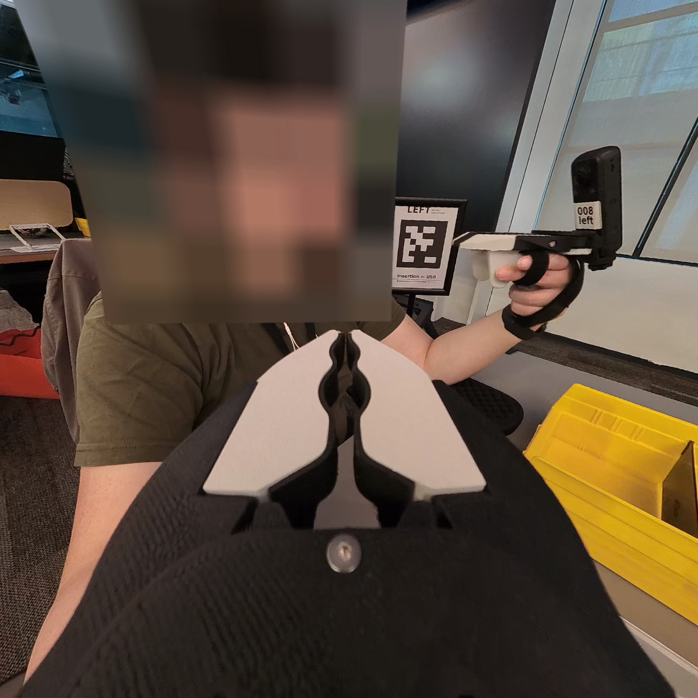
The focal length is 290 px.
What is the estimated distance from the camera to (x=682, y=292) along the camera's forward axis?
2.024 m

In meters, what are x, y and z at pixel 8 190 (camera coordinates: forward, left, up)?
(1.249, 1.450, 0.677)

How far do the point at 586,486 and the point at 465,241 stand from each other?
296 millimetres

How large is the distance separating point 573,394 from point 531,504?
513mm

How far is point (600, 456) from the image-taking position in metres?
0.438

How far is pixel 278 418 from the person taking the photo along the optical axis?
0.269ft

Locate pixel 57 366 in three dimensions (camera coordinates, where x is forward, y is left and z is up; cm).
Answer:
(49.8, 49.5, -3.1)

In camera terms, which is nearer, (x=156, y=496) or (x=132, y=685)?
(x=132, y=685)

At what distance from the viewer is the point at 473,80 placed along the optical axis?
122.9 cm

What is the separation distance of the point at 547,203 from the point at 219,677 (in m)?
3.159

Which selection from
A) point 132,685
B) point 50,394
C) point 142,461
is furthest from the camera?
point 50,394

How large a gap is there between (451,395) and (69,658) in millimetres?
91

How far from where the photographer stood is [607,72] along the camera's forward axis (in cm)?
200.3

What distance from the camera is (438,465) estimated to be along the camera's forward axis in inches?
2.72

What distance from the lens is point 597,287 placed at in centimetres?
231.4

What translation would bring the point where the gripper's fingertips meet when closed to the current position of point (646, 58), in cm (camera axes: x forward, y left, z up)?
(173.4, -190.8, 185.8)

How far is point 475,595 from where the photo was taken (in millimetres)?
45

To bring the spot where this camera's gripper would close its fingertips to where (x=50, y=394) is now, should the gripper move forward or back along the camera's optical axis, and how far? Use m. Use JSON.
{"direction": "forward", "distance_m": 1.450}

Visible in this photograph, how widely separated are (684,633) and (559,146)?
2974 mm

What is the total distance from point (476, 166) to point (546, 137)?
5.118 ft

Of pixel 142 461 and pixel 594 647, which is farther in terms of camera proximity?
pixel 142 461

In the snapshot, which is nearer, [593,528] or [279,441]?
[279,441]

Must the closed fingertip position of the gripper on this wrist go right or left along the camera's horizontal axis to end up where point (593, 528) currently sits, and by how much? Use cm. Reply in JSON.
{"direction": "right", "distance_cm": 26.6}

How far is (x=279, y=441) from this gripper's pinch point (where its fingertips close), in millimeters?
78

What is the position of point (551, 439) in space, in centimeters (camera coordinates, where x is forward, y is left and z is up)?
(47.5, -32.8, -14.7)

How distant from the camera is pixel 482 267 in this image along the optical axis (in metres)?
0.374

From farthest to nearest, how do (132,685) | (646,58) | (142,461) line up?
(646,58), (142,461), (132,685)
